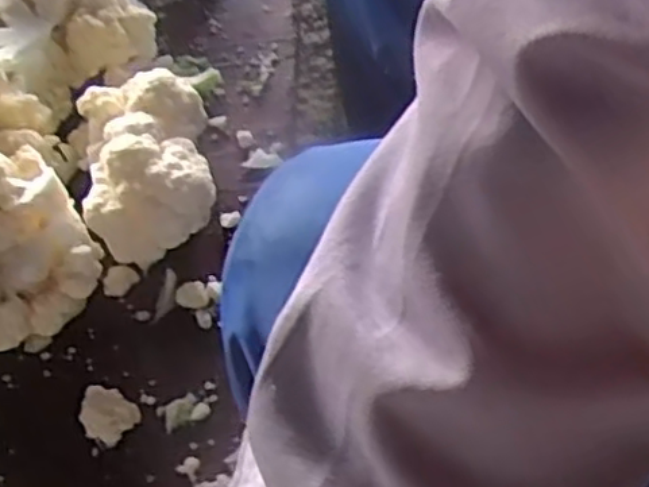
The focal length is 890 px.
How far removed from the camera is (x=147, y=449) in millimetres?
421

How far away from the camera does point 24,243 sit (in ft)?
1.388

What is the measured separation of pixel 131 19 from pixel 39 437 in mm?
238

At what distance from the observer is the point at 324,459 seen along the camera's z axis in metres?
0.274

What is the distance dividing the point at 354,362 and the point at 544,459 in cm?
6.2

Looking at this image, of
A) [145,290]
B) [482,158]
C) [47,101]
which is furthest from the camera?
[47,101]

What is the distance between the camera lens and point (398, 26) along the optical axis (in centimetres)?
41.7

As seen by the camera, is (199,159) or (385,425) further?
(199,159)

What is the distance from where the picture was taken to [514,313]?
9.86 inches

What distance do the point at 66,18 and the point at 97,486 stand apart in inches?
10.69

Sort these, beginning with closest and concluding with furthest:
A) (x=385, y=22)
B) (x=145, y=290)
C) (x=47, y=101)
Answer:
(x=385, y=22) < (x=145, y=290) < (x=47, y=101)

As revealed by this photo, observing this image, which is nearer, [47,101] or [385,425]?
[385,425]

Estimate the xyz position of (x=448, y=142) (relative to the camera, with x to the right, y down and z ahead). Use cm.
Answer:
(3.6, -2.9, 25.6)

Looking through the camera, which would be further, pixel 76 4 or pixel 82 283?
pixel 76 4

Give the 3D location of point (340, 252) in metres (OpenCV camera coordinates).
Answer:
(0.005, 0.003, 0.284)

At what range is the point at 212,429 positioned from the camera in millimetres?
423

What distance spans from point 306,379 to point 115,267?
0.213 meters

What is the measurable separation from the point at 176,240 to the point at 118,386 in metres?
0.077

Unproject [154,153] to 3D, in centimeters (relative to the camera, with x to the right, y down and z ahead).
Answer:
(-8.2, -4.4, 42.4)

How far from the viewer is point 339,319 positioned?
10.72 inches

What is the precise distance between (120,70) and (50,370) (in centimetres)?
18.2

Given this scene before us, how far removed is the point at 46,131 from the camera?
488 mm

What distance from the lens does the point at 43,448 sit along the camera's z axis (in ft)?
1.398
